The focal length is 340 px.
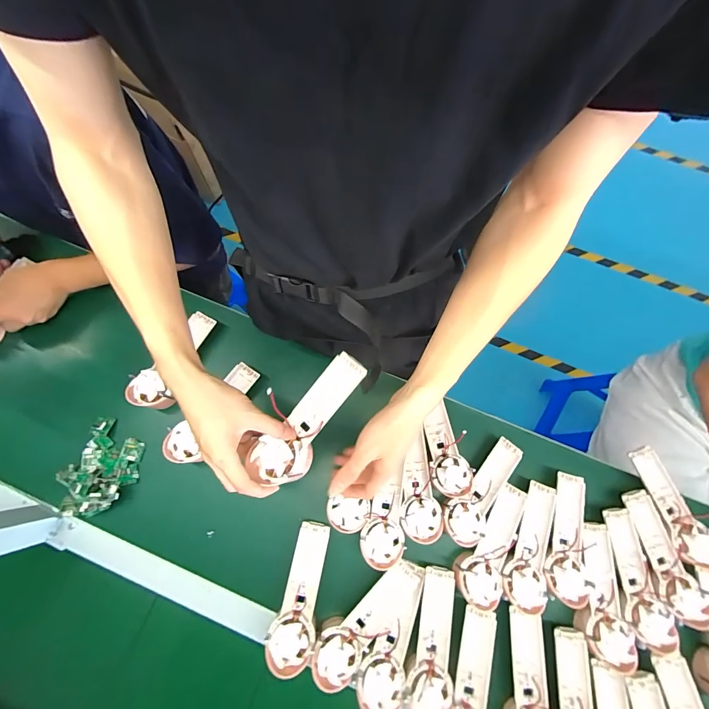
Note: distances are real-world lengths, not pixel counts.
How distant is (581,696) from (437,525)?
11.29 inches

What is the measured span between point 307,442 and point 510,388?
127.8 cm

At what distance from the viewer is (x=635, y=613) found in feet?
1.59

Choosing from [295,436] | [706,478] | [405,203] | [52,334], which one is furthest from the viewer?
[706,478]

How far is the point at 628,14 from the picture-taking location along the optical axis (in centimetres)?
13.9

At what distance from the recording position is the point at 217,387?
343 millimetres

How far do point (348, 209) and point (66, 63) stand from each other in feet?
0.71

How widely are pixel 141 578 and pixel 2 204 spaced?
2.114 ft

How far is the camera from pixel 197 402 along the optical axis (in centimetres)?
33.4

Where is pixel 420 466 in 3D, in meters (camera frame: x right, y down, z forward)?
(0.104, 0.178, 0.535)

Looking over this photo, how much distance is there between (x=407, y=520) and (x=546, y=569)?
0.21 m

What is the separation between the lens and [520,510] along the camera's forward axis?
52.5cm

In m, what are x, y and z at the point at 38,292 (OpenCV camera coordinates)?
(-0.512, -0.101, 0.547)

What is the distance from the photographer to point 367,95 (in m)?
0.19

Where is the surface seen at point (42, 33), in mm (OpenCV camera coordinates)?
(-183, -188, 198)

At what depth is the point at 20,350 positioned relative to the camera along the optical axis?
60.1 centimetres

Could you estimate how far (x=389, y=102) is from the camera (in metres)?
0.18

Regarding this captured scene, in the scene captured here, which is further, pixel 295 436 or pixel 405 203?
pixel 295 436

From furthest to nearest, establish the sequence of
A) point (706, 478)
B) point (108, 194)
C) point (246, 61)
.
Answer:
point (706, 478) → point (108, 194) → point (246, 61)

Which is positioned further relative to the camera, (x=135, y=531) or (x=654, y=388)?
(x=654, y=388)

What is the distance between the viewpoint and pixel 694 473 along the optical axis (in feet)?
2.41

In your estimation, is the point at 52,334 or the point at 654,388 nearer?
the point at 52,334

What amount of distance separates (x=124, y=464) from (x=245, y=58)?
1.858 feet
